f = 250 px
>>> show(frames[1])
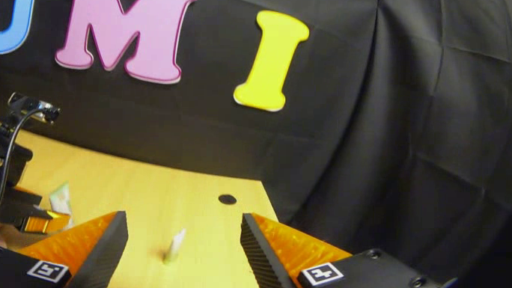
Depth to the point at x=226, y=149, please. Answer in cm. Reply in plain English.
Roughly 74.5 cm.

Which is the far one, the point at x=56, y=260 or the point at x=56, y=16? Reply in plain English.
I'd go with the point at x=56, y=16.

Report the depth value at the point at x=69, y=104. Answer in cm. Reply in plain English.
About 53.1 cm.

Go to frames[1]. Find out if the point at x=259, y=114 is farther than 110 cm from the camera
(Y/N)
N

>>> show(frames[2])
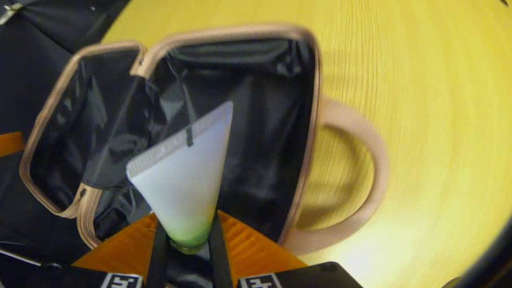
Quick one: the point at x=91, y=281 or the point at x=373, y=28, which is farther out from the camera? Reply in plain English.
The point at x=373, y=28 is further.

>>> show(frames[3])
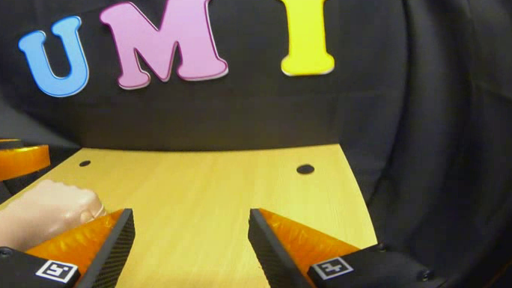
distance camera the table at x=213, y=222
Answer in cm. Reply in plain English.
Maybe 57.3 cm.

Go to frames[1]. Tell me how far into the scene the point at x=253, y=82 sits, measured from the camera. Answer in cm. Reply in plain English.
Depth: 65.1 cm.

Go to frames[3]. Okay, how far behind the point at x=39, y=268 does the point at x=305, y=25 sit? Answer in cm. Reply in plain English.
Depth difference is 54.7 cm.

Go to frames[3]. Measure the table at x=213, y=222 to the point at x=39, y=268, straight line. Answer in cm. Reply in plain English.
Around 54.7 cm, point to point.

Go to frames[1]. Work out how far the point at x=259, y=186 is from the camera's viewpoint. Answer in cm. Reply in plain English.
That's 80.7 cm.

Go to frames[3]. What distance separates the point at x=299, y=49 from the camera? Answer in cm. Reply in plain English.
Approximately 64.0 cm.

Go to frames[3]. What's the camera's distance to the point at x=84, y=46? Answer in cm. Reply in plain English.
Close to 56.5 cm.

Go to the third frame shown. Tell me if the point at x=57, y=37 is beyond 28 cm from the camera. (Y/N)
Y

